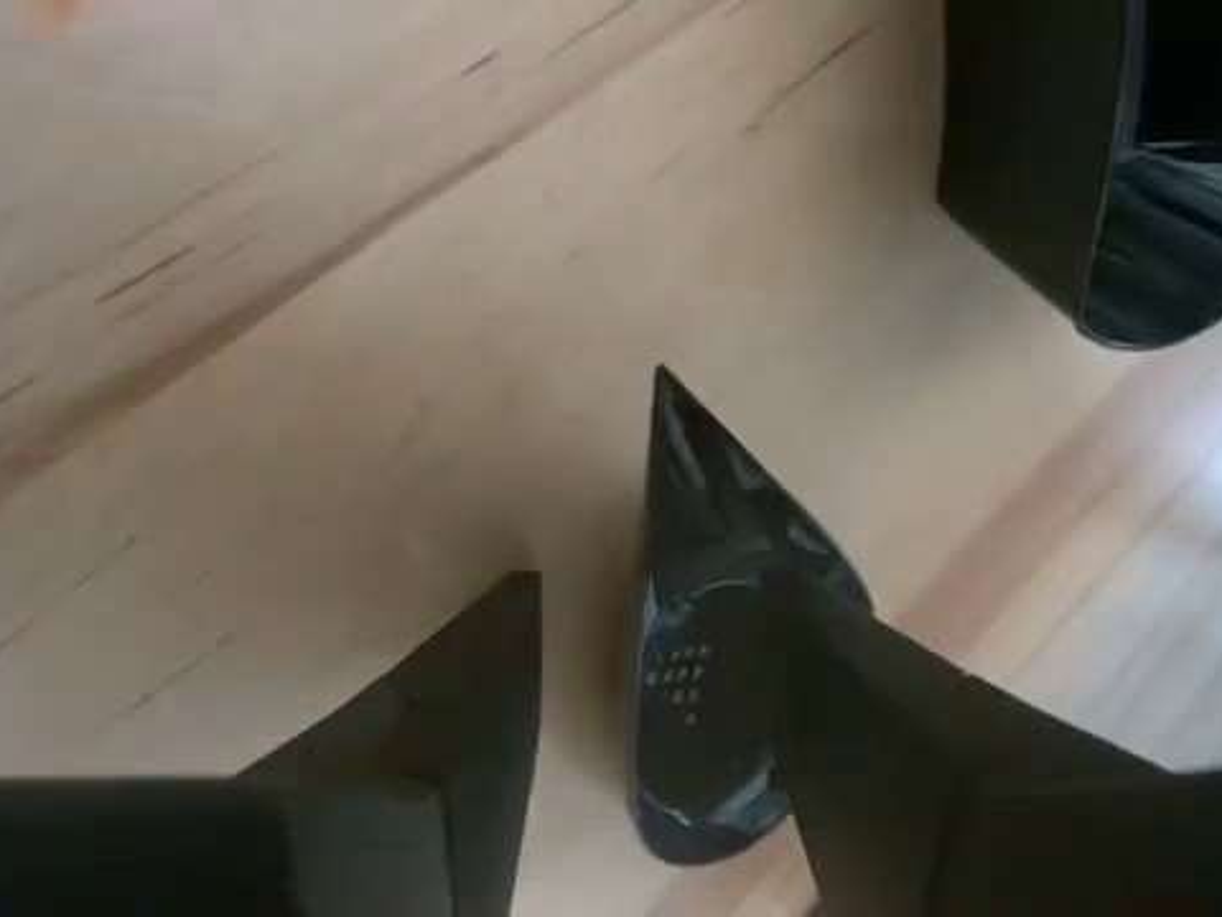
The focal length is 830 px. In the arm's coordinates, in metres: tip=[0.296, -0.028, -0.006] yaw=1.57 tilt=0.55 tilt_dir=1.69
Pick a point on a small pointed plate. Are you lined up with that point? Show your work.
Small pointed plate: pixel (716, 612)
Where the gripper would land: (656, 604)
Offset right in the picture: about 0.001 m
Offset up in the picture: about 0.003 m
Picture right, in the arm's axes = (cos(yaw), sin(yaw)) = (cos(1.57), sin(1.57)) = (0.001, 1.000)
Picture up, in the arm's axes = (-sin(yaw), cos(yaw)) = (-1.000, 0.001)
Move = offset right * picture right + offset up * picture up = 0.001 * (0.001, 1.000) + 0.003 * (-1.000, 0.001) = (-0.003, 0.001) m
Goal = tip + move = (0.296, -0.028) + (-0.003, 0.001) = (0.293, -0.027) m
Distance to move = sqrt((-0.003)^2 + 0.001^2) = 0.003 m
Lined up (within 0.02 m)? 0.003 < 0.02, so yes
